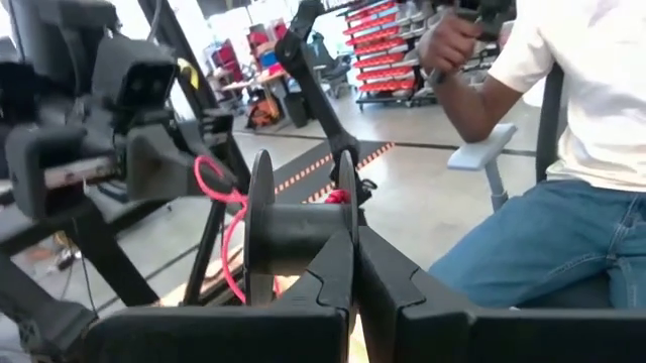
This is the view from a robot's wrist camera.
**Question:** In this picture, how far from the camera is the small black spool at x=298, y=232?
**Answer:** around 11.3 cm

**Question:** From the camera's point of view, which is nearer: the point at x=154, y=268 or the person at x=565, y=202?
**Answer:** the person at x=565, y=202

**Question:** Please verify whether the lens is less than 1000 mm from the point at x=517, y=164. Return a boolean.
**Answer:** false

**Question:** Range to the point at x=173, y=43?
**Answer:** around 50.4 cm

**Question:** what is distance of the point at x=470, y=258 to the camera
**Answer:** around 67.0 cm

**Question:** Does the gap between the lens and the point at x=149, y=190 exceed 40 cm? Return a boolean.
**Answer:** false

